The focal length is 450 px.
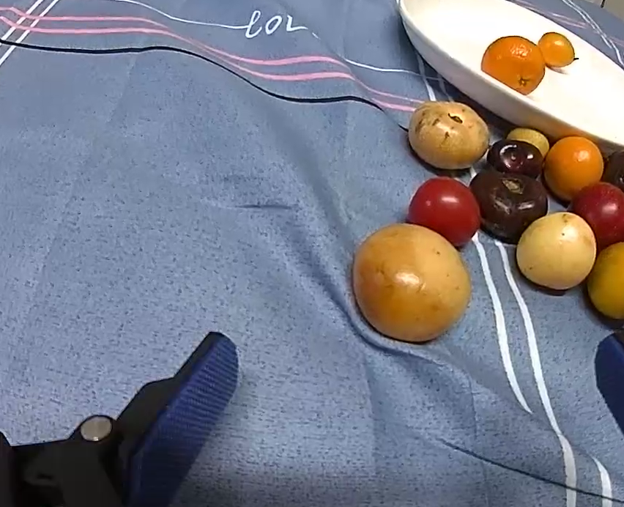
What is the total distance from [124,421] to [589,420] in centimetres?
16.6

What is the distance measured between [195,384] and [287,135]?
155 mm

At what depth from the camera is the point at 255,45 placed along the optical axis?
28.0 cm

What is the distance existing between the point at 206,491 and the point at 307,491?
3.0 cm

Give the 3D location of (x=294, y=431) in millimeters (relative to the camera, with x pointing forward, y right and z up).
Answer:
(136, -8, -56)

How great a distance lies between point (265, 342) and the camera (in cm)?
15.5

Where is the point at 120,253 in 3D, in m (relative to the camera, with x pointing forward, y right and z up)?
(0.166, -0.076, -0.001)

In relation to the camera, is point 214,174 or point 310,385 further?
point 214,174

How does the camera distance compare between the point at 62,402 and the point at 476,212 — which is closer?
the point at 62,402

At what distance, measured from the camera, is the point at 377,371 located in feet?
0.508

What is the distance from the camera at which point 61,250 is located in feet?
0.528

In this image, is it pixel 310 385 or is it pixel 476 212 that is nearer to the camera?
pixel 310 385

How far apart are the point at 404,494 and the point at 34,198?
18.3 cm

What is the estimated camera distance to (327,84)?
9.96 inches

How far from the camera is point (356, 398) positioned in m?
0.146

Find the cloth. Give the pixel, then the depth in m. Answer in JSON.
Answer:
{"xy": [121, 181], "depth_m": 0.186}

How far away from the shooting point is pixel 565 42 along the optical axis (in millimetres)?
344

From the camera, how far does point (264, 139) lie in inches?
8.54
